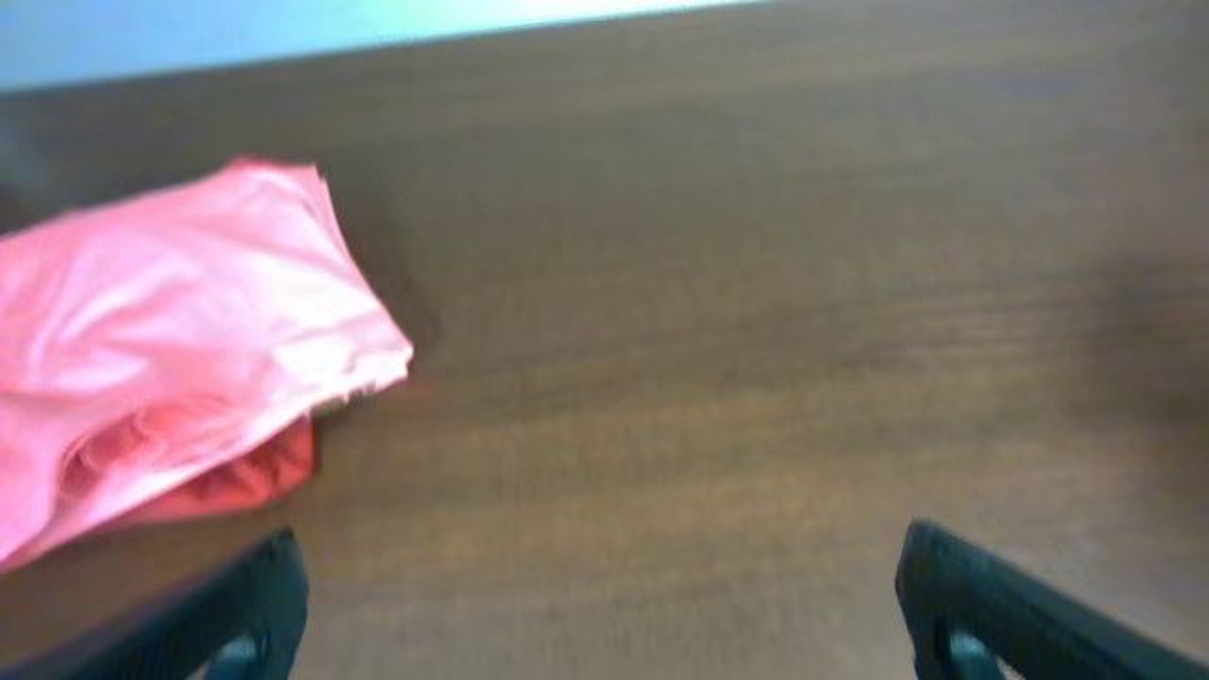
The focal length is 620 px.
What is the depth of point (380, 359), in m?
0.343
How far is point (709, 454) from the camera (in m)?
0.326
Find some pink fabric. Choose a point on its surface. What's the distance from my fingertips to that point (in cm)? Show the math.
Where the fingertips would meet: at (599, 558), depth ≈ 9.5 cm
Pink fabric: at (195, 320), depth ≈ 30.5 cm
Ahead = object depth - fingertip depth = 30.5 - 9.5 = 21.0 cm
Right of the fingertips ≈ -20.5 cm
Down from the fingertips ≈ -4.4 cm
Straight-line distance = √(ahead² + right² + down²) = √(21.0² + (-20.5)² + (-4.4)²) = 29.7 cm
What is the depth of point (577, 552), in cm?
30.0
